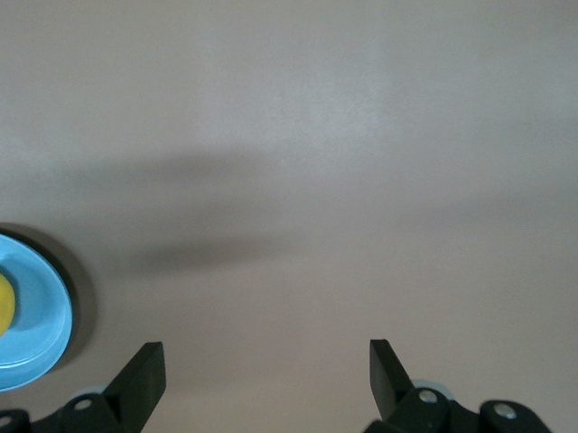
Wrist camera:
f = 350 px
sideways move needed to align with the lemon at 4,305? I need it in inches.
Left 11.6 inches
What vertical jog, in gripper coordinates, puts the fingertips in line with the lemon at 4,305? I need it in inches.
Down 2.3 inches
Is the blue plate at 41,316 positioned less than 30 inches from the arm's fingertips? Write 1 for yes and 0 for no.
1
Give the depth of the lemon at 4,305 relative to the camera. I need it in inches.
About 14.7 inches
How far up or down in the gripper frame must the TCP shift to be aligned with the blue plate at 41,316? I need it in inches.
Down 3.3 inches
